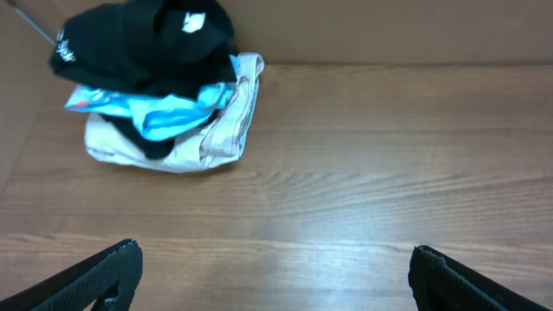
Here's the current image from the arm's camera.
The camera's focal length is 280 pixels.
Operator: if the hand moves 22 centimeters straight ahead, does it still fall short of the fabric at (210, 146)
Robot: yes
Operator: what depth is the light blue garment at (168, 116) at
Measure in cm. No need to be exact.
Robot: around 39 centimeters
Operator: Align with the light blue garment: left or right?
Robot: left
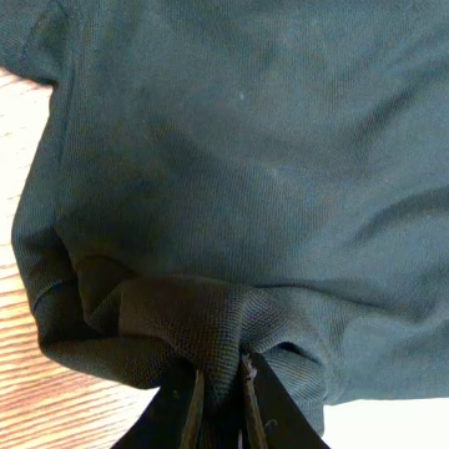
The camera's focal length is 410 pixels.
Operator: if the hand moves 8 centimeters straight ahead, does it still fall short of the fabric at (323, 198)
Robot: yes
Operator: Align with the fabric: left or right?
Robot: right
